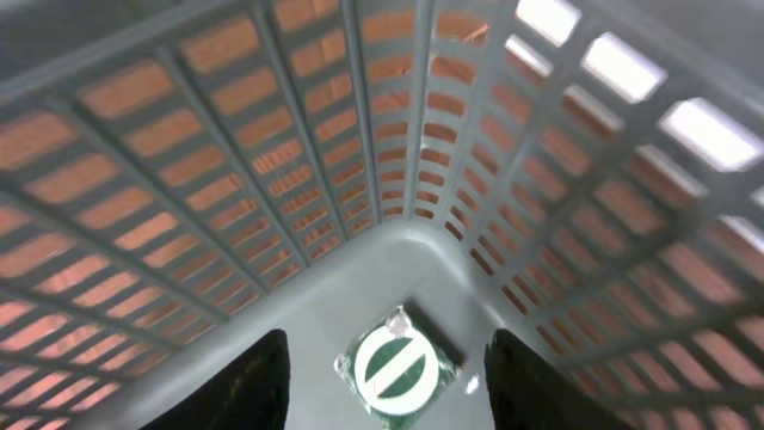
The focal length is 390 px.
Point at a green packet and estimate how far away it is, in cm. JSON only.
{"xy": [396, 369], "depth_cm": 26.5}
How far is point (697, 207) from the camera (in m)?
0.137
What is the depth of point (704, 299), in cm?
15.3
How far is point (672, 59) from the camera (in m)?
0.120
